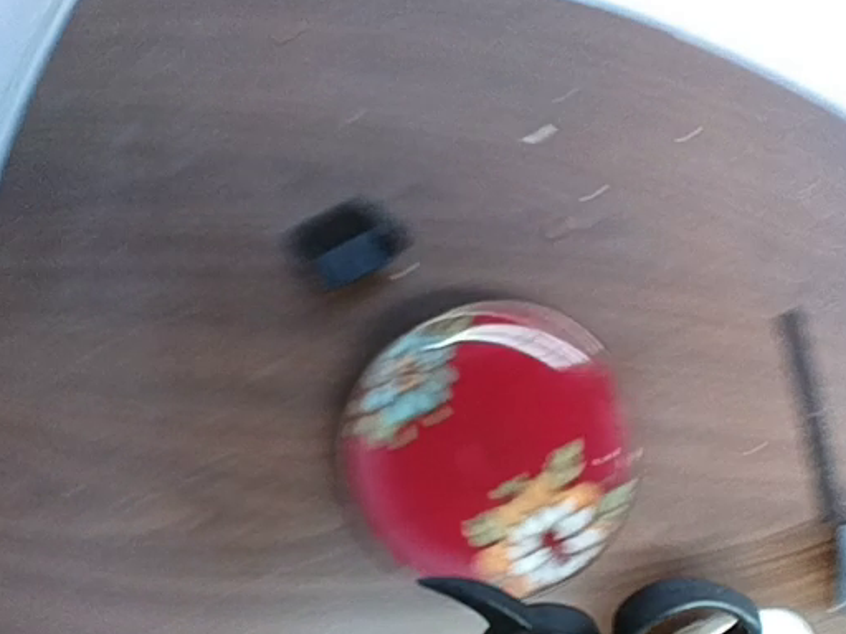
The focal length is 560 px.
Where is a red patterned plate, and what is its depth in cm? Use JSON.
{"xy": [486, 456], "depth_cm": 29.6}
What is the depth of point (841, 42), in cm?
42.9
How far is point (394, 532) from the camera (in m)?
0.27
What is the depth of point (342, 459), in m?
0.28
